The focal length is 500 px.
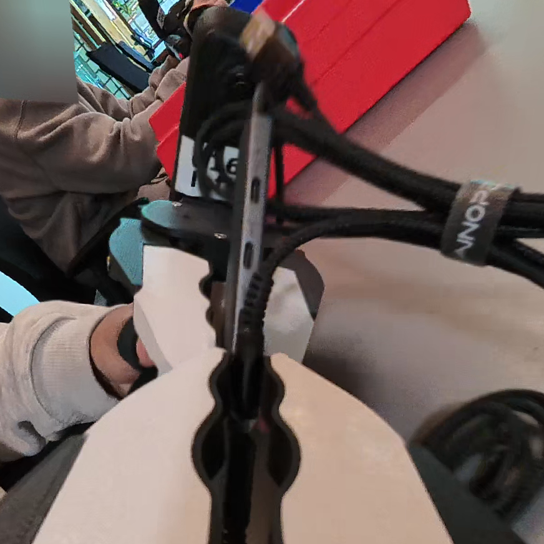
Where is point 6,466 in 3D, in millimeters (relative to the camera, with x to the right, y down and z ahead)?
(-215, 157, 367)

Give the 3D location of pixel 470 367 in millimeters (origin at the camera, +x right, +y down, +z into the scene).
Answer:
(81, 42, 210)

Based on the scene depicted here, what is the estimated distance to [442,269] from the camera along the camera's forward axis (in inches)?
10.58

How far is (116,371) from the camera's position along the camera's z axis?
10.59 inches

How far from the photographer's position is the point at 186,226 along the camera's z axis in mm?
232

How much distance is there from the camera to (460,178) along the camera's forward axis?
12.63 inches

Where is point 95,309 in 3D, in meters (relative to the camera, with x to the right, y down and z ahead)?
(-0.120, 0.028, 0.333)

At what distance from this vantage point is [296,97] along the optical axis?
0.512ft

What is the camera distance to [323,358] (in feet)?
0.90

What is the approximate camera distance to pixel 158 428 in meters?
0.09

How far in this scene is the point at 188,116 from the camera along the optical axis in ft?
0.82

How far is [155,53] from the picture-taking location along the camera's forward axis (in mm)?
5225
